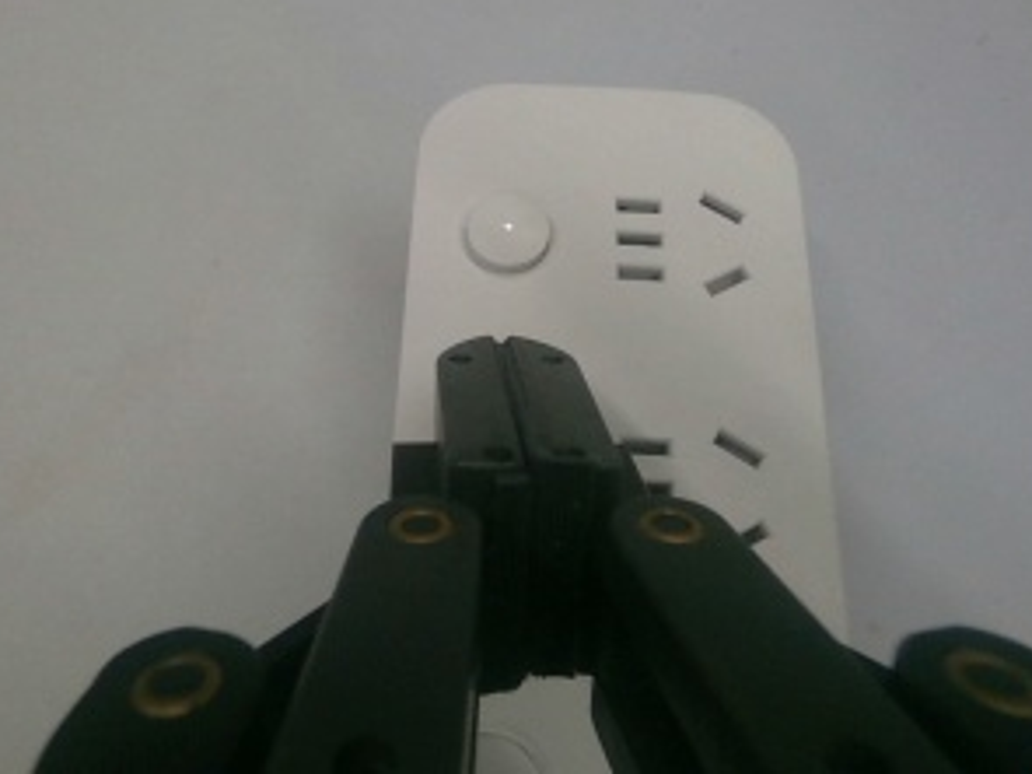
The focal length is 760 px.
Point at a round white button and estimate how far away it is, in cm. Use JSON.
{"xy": [509, 229], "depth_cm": 12.8}
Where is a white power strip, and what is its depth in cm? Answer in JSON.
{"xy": [606, 239], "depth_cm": 12.8}
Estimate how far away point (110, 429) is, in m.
0.150
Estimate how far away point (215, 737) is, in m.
0.051
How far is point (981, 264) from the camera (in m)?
0.163
